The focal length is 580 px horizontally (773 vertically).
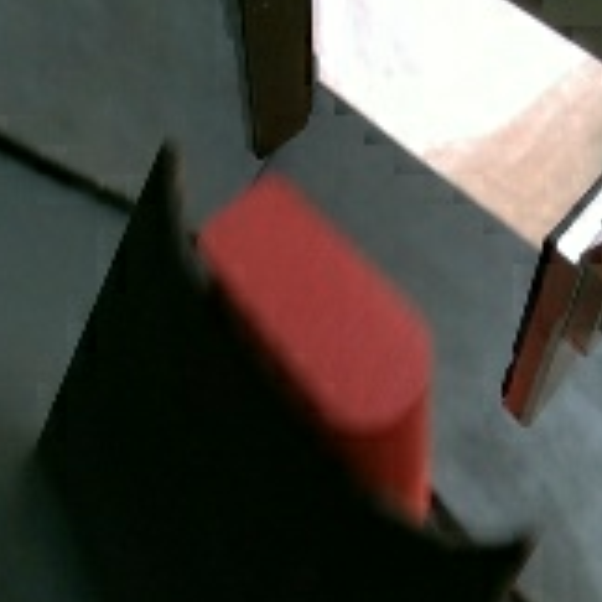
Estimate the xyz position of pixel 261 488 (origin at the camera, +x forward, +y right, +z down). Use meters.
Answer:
(0.124, -0.008, 0.030)

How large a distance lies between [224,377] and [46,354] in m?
0.105

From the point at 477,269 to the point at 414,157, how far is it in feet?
0.394

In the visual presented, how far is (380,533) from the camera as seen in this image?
10.6cm

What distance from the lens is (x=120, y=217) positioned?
397 mm

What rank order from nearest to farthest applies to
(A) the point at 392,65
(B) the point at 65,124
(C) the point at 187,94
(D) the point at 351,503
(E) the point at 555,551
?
(D) the point at 351,503 < (E) the point at 555,551 < (B) the point at 65,124 < (C) the point at 187,94 < (A) the point at 392,65

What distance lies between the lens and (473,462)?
34.2cm

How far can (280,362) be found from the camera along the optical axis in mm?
122

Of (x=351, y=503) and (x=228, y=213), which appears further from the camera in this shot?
(x=228, y=213)

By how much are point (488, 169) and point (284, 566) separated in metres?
0.515

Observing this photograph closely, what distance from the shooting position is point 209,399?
0.448 feet

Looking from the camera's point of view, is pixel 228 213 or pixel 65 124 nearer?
pixel 228 213

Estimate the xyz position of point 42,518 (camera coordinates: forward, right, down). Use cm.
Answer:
(15.1, -6.6, 4.2)

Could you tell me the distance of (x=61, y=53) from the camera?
1.239 feet

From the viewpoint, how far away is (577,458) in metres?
0.339

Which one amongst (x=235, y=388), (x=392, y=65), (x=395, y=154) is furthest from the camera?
(x=392, y=65)

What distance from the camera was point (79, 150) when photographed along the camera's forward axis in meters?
0.379

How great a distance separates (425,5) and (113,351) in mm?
599

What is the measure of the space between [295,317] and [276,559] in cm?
3.8

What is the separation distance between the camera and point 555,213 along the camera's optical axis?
539mm

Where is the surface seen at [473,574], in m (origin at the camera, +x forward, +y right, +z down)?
(0.095, 0.029, 0.035)

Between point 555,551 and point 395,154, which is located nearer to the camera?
point 555,551

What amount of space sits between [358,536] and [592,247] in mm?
58
